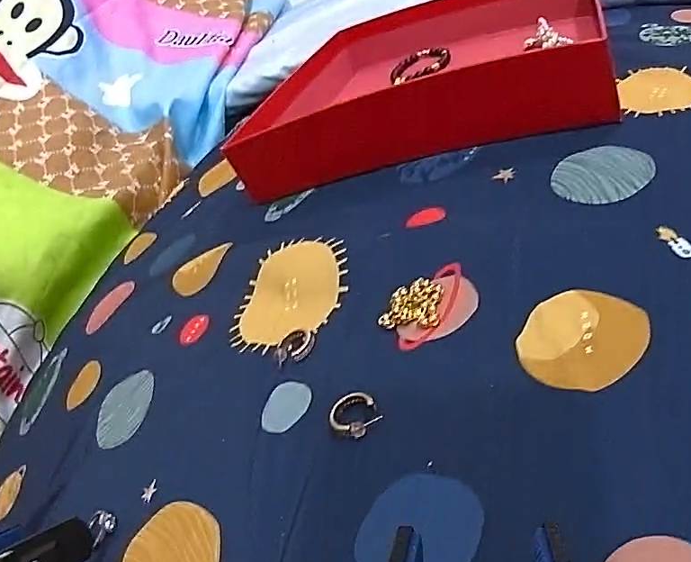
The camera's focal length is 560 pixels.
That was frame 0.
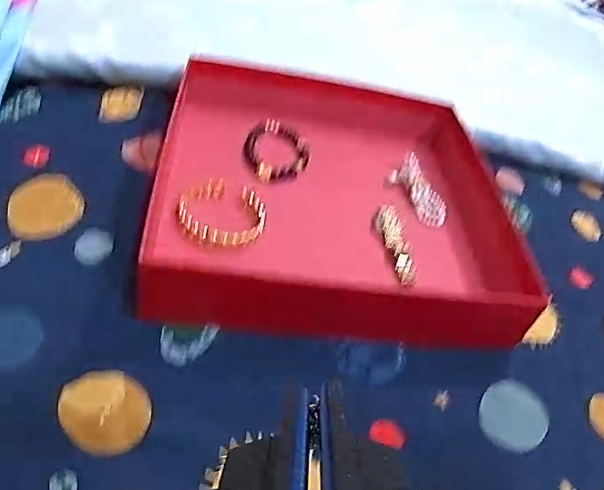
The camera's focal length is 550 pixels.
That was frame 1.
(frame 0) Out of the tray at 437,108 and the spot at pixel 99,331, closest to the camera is the tray at 437,108.
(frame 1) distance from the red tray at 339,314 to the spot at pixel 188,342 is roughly nine centimetres
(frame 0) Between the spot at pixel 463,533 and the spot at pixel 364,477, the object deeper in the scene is the spot at pixel 364,477.
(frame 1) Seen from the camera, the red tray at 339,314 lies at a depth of thirty centimetres.
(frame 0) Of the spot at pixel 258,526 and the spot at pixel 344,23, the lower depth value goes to the spot at pixel 258,526.
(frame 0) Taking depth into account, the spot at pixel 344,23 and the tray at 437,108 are thirty-seven centimetres apart.
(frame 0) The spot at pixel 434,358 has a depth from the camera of twenty centimetres.
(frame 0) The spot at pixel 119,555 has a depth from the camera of twenty-one centimetres.
